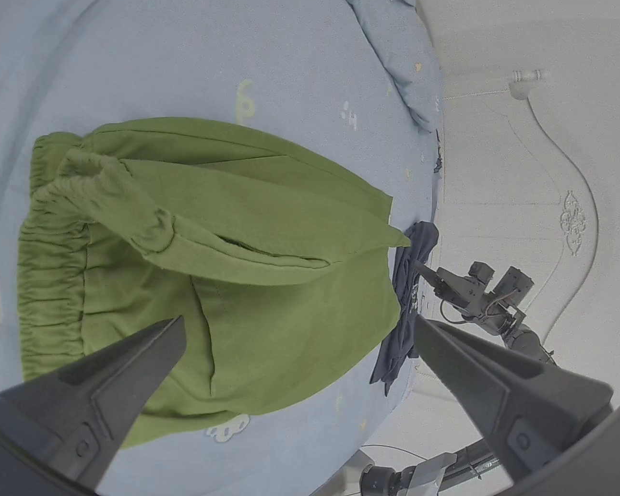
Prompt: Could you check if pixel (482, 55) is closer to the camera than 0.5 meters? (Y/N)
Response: N.

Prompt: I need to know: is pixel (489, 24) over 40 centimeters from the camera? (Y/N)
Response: Y.

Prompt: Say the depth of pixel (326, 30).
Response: Around 26.5 centimeters.

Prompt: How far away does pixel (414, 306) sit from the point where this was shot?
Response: Around 75.9 centimeters.

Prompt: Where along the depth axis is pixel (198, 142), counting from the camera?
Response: Around 14.1 centimeters.

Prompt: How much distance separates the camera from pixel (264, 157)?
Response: Around 19.5 centimeters.

